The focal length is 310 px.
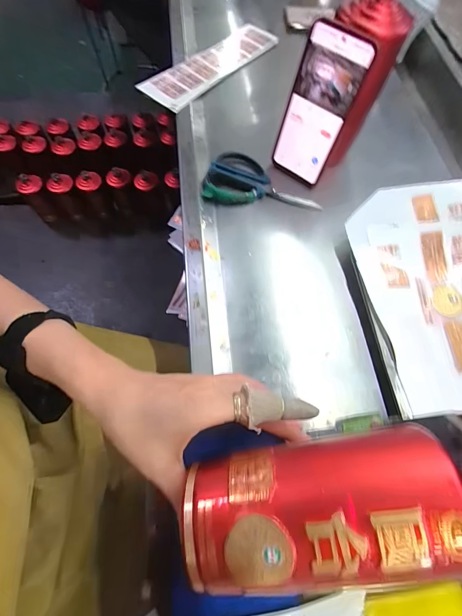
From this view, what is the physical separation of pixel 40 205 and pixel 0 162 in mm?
232

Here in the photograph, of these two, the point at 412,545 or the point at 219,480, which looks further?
the point at 219,480

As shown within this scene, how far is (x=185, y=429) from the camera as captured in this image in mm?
220

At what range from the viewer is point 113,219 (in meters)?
1.10

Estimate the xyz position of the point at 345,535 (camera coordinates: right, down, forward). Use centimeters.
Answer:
(6.2, 12.4, 16.9)

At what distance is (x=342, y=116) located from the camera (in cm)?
37.0

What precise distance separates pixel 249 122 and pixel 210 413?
1.23 metres

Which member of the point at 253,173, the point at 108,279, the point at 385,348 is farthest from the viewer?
the point at 108,279

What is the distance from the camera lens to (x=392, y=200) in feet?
1.29

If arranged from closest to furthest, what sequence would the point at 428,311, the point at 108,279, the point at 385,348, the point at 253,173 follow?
the point at 385,348, the point at 428,311, the point at 253,173, the point at 108,279

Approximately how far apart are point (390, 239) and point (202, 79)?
41.8cm

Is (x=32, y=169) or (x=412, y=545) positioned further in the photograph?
(x=32, y=169)

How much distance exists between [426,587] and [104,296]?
0.98 m

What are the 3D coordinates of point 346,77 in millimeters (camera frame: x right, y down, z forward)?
(129, -258, 346)

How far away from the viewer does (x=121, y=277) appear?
103.4 centimetres

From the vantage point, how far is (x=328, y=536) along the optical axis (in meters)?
0.17

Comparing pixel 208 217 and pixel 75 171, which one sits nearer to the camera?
pixel 208 217

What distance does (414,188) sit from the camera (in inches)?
15.84

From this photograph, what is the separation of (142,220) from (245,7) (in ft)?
2.25

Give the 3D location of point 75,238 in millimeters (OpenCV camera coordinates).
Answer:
(-565, -250, 1122)

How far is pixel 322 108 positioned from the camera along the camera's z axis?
37.7 cm

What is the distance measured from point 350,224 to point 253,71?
869 mm

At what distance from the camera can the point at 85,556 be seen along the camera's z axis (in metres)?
0.33
